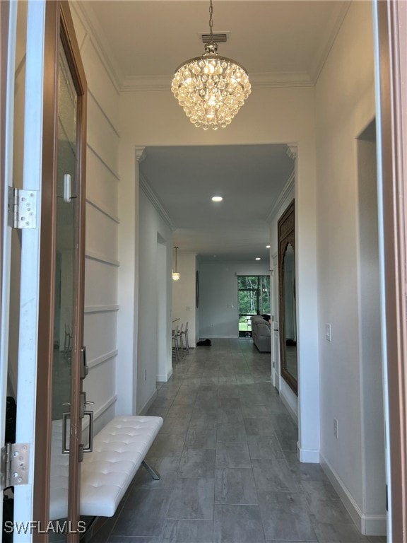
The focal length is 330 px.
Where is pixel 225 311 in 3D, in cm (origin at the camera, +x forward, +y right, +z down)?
(1259, 83, 153)

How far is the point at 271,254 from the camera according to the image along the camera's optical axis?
572 cm

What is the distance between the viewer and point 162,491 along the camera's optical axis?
234 cm

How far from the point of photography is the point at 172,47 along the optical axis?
246 cm

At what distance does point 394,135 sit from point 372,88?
1204 mm

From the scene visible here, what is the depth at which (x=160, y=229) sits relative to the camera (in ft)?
17.0

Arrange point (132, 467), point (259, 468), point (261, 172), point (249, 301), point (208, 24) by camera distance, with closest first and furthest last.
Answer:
point (132, 467)
point (208, 24)
point (259, 468)
point (261, 172)
point (249, 301)

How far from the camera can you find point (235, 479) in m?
2.49

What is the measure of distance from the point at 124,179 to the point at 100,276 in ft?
3.22

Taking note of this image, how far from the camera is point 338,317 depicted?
225cm

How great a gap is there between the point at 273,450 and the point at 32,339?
2779mm

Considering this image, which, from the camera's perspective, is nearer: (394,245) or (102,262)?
(394,245)

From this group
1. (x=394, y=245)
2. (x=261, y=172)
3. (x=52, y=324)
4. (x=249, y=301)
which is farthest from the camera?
(x=249, y=301)

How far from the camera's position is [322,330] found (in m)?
2.63

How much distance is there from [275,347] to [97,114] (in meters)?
4.24

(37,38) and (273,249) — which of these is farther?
(273,249)

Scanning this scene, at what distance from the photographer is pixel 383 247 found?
0.84 metres

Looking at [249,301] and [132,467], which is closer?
[132,467]

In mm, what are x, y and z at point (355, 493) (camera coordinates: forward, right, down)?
(1970, 915, 1336)

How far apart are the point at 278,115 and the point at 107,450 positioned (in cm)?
291

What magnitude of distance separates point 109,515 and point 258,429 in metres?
2.26

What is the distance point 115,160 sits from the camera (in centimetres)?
282

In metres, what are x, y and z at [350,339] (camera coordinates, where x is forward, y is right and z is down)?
(2.02, 0.91, 0.42)
